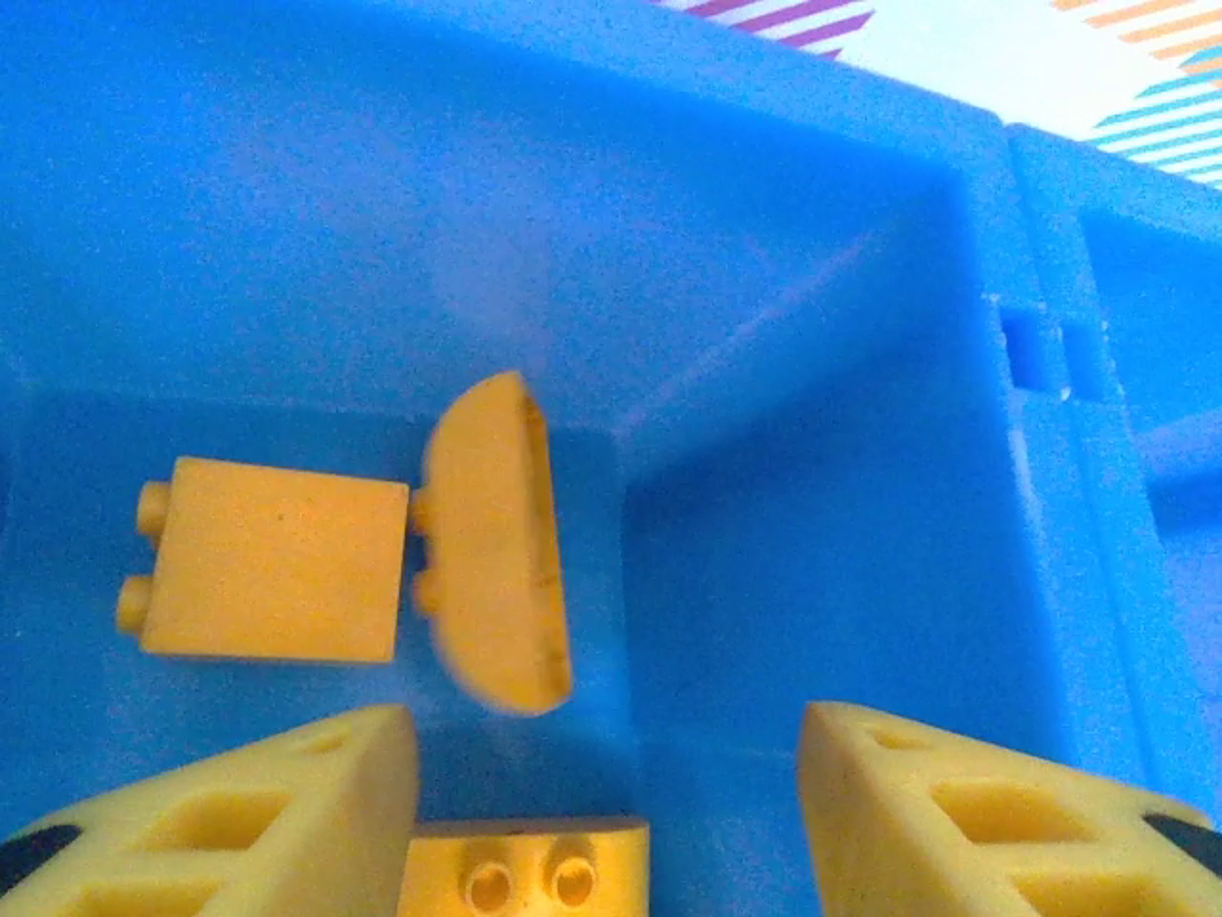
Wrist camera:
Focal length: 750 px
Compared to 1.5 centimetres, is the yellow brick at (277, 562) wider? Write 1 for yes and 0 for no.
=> 1
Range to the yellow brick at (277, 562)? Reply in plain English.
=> The depth of the yellow brick at (277, 562) is 12.2 centimetres.
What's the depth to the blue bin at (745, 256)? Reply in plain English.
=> In this image, the depth of the blue bin at (745, 256) is roughly 10.9 centimetres.
